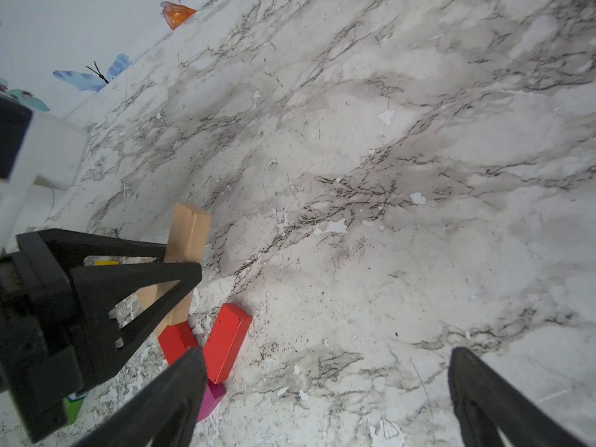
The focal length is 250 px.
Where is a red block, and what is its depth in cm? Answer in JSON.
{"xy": [230, 328], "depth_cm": 23.5}
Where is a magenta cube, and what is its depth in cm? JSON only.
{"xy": [215, 392], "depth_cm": 23.2}
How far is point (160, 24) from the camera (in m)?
0.428
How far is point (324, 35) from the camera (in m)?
0.284
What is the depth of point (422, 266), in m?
0.198
